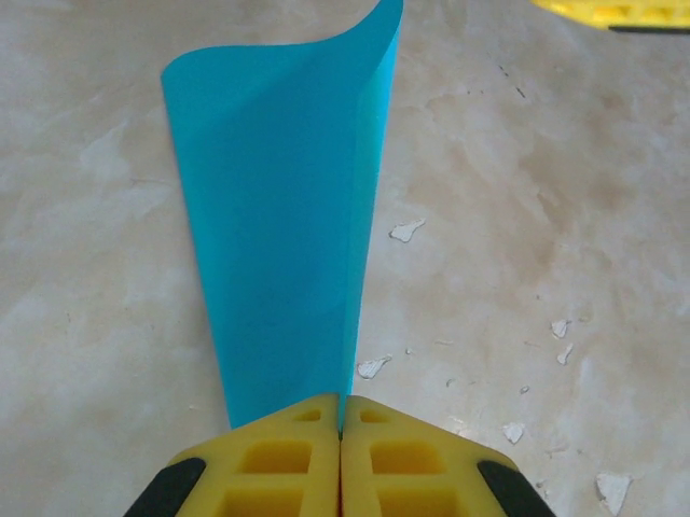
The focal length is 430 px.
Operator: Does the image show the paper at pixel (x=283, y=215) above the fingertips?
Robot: Yes
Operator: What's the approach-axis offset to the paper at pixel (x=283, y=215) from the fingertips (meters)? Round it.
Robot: ~0.06m
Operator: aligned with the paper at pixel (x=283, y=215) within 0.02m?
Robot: No
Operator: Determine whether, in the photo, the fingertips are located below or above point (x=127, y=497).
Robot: Above
